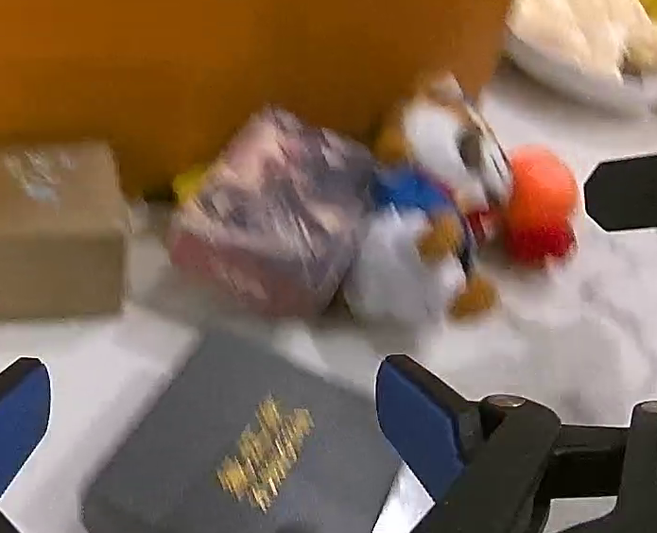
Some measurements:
extra camera distance the orange storage box at x=181, y=42 compared to point x=34, y=255: 1.5 inches.
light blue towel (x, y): Not in view.
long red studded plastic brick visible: 0.
